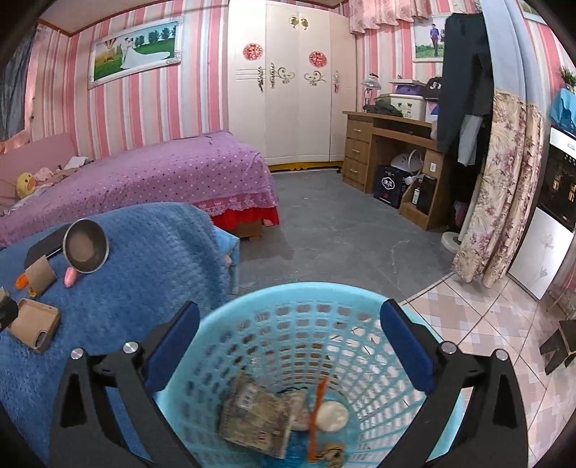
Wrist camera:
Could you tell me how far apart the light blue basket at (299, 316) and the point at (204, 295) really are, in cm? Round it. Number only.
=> 15
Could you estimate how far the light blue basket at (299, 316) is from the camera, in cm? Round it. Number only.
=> 24
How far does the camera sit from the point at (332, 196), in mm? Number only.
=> 1834
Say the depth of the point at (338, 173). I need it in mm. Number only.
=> 2452
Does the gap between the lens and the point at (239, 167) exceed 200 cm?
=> nope
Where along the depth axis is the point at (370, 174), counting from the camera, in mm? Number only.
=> 1832
